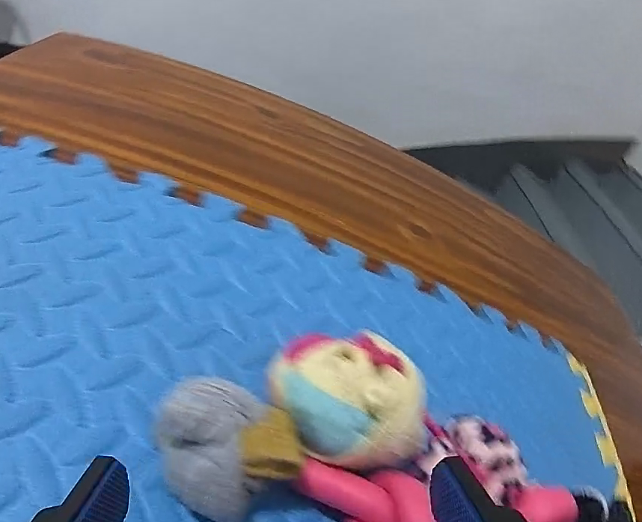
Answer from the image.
1. In this photo, does the spot at (613,353) lie less than 30 centimeters from the point the shot was taken from?
No
2. What's the camera depth reading for the spot at (295,496)? (Unit: cm)
16.8
3. Not the pixel distance, the real one: how far is the spot at (362,315) from the spot at (77,58)? (Unit: cm)
44.3
